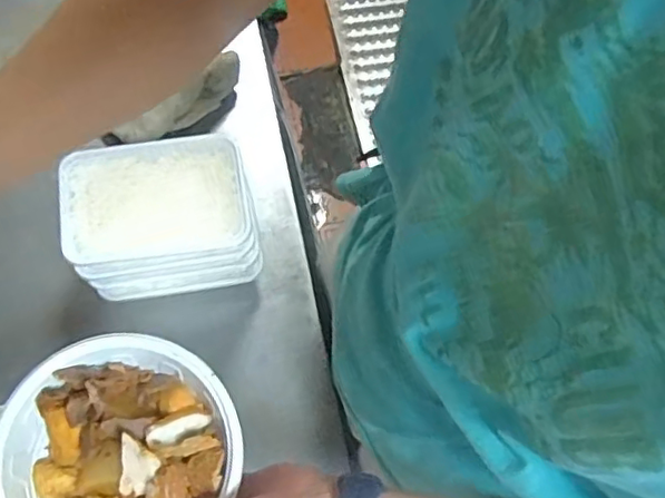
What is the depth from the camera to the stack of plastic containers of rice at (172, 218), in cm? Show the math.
Edge pixels: (59, 231), (255, 206)
Real size across the line of sight ~ 18.6 cm
Apparent size = sqrt((255 - 59)**2 + (231 - 206)**2) = 198 px
Focal length ~ 670 px
Distance = focal length * real size / apparent size = 670 * 18.6 / 198 = 62.9 cm
